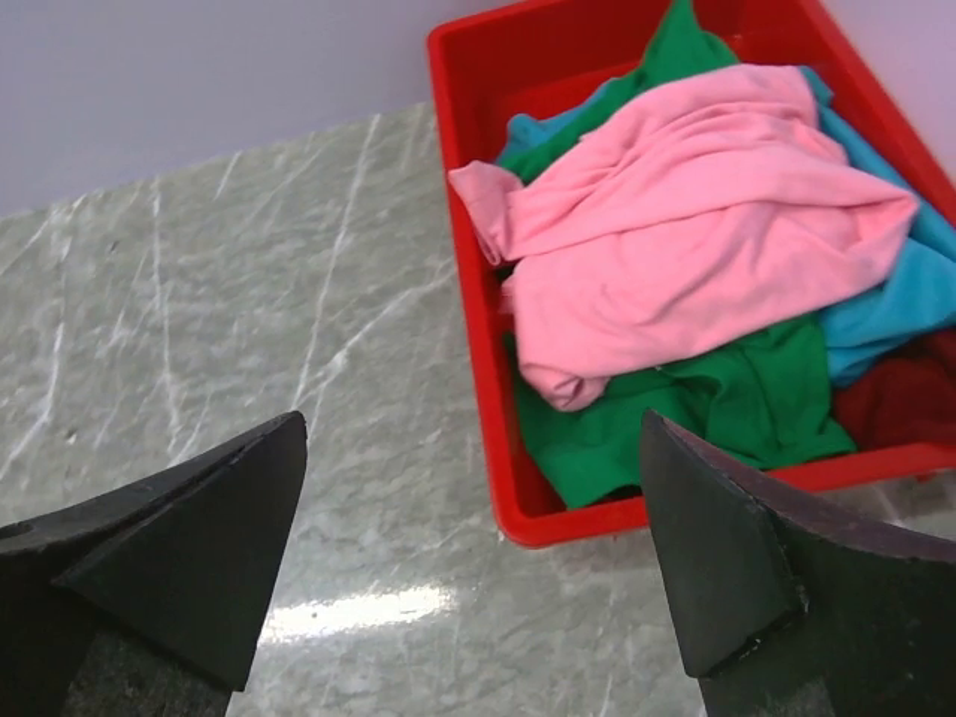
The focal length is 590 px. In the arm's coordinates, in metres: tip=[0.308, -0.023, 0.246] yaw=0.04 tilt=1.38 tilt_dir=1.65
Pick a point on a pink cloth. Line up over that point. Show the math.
Pink cloth: at (705, 220)
Where the gripper would land: (550, 549)
Gap right in the image ~ 0.102 m
Gap up in the image ~ 0.180 m
Image right, in the arm's axes = (cos(yaw), sin(yaw)) = (cos(0.04), sin(0.04)) = (0.999, 0.040)
Image up, in the arm's axes = (-sin(yaw), cos(yaw)) = (-0.040, 0.999)
Move = gap right * image right + gap up * image up = 0.102 * (0.999, 0.040) + 0.180 * (-0.040, 0.999) = (0.095, 0.184) m
New position = tip + move = (0.308, -0.023) + (0.095, 0.184) = (0.403, 0.161) m
Distance to move = sqrt(0.095**2 + 0.184**2) = 0.207 m
Lined up before moving (within 0.02 m)? 0.207 >= 0.02, so no
